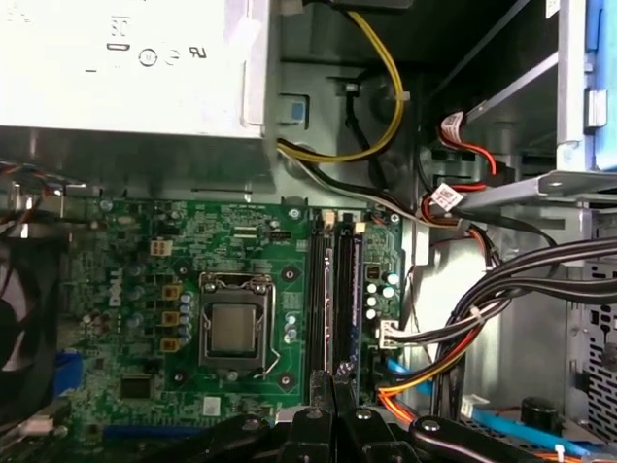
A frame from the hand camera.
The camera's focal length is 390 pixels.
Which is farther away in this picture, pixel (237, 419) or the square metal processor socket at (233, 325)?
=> the square metal processor socket at (233, 325)
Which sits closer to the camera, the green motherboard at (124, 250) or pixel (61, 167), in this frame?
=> pixel (61, 167)
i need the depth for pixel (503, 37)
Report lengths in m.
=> 0.188 m
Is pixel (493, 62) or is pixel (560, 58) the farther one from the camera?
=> pixel (493, 62)
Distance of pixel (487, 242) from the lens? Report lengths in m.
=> 0.252 m
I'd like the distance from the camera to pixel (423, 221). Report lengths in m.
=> 0.268 m
